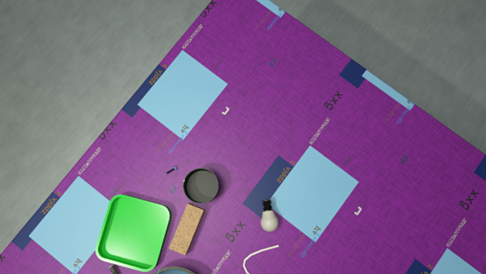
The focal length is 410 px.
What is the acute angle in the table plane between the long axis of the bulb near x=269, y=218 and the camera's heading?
approx. 9 deg
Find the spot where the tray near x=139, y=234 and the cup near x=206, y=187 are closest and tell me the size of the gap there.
approx. 38 mm
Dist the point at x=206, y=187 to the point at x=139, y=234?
approx. 131 mm
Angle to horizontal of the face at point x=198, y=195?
approx. 0 deg
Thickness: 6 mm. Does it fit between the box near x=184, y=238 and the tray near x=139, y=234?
yes
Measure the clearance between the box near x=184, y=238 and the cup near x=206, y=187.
approx. 6 mm
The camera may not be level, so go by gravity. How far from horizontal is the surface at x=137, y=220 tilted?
approx. 0 deg
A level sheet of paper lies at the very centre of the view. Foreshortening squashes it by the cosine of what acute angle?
approx. 9 deg
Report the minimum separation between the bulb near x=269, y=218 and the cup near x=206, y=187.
approx. 71 mm
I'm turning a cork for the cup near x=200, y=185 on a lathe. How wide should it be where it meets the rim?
approx. 53 mm
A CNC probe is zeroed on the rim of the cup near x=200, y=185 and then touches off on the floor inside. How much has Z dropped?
approx. 36 mm
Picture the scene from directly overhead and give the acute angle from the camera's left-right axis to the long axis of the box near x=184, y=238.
approx. 68 deg
